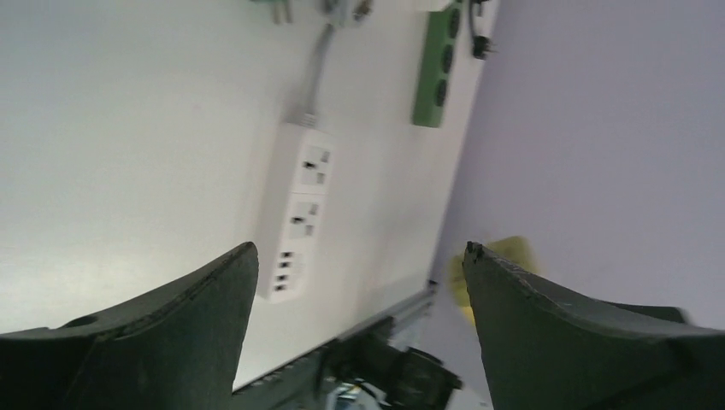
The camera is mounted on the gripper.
Which side of the green power strip seen at (444, 20) is the inner side, facing the white power strip seen at (300, 164), in the image, left or right?
left
If you slide a sheet of paper up over the printed photo from its bottom edge, which of the white power strip seen at (300, 164) or the green power strip seen at (444, 20) gets hidden first?
the white power strip
In the camera image, does the white power strip seen at (300, 164) fail to be on the gripper's right?
yes
Starting at the camera, which would the arm touch after the longer straight move, the green power strip seen at (444, 20) or the white power strip seen at (300, 164)?
the green power strip
